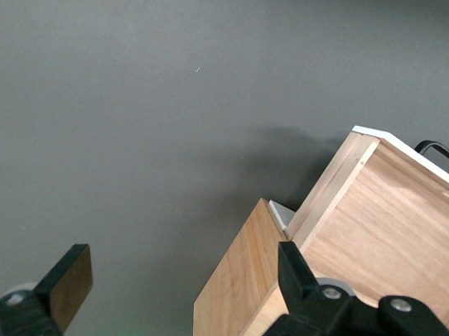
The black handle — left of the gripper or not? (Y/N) N
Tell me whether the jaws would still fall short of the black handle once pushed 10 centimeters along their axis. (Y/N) Y
